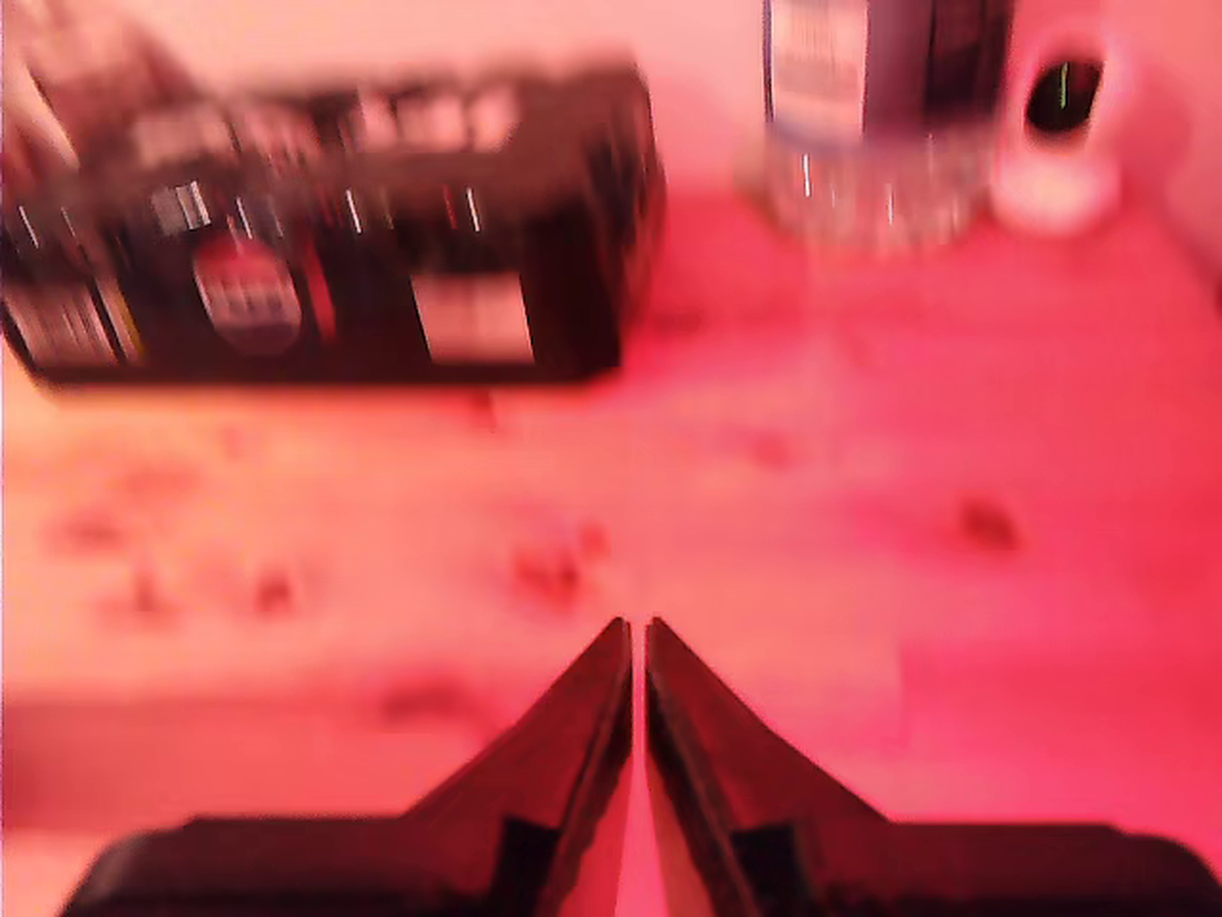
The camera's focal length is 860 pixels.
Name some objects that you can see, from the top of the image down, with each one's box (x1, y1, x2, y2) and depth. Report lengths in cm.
1. clear plastic bottle: [764, 0, 1014, 250]; 52.1 cm
2. white webcam: [991, 21, 1138, 237]; 56.3 cm
3. black box: [0, 67, 664, 384]; 43.9 cm

